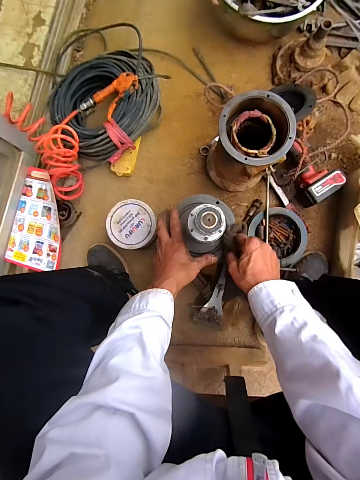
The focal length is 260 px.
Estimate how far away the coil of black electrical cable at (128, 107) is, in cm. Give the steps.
Opposite edges: (53, 124), (136, 53)
Real size ≈ 28.5 cm
Apparent size = √((136 - 53)² + (124 - 53)²) = 109 px
Depth = focal length · real size / apparent size = 260 · 28.5 / 109 = 68.0 cm
